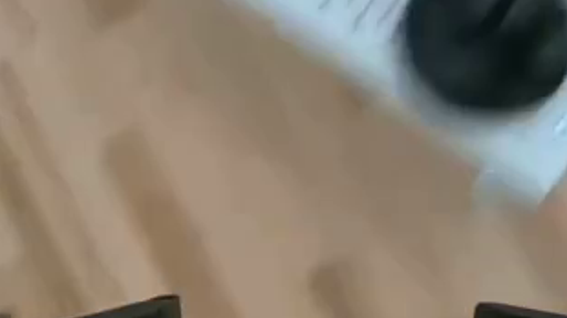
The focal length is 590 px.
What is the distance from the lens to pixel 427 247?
15.28 inches

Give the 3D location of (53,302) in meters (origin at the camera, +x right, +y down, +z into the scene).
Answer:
(-0.169, 0.106, 0.426)

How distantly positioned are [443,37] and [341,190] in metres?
0.192

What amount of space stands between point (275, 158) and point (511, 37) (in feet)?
0.710

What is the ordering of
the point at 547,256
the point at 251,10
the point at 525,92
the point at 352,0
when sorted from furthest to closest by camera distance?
the point at 251,10 → the point at 547,256 → the point at 352,0 → the point at 525,92

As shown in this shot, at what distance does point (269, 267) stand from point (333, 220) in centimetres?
5.5

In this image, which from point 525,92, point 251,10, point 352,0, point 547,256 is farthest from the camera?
point 251,10

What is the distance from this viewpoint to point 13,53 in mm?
455

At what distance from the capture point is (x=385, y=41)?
0.237m

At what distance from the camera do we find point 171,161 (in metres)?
0.424

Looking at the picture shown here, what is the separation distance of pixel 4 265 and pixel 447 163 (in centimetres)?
32.9

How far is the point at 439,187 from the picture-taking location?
0.391 metres

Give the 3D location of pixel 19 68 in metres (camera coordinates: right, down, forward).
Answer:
(-0.199, -0.067, 0.453)

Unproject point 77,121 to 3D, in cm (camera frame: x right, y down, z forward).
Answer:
(-15.1, -2.7, 44.0)

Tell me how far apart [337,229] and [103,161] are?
0.177 meters

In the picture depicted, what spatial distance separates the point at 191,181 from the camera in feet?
1.377

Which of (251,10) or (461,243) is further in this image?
(251,10)

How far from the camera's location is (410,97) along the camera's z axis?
23.5cm

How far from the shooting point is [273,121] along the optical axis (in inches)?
16.33

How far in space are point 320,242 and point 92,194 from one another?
0.170 metres

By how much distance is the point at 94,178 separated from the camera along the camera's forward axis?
0.432 metres

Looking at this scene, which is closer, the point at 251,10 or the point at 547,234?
the point at 547,234

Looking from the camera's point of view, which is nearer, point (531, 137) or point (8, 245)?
point (531, 137)
